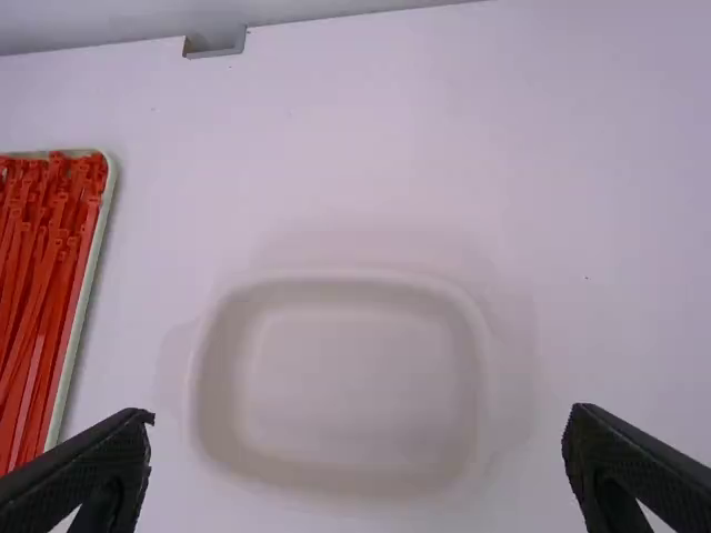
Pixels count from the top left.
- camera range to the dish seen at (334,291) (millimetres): 305
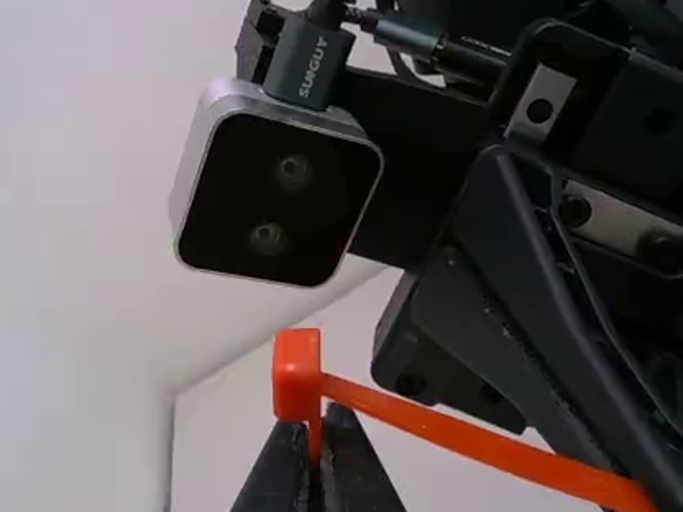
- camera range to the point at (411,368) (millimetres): 167
